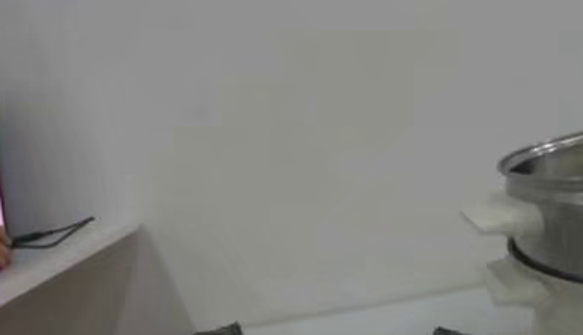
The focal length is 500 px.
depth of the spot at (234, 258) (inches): 30
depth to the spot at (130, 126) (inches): 30
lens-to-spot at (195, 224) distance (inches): 30
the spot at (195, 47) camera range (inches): 29
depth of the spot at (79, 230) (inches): 29
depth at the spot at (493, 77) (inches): 26
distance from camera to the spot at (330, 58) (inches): 28
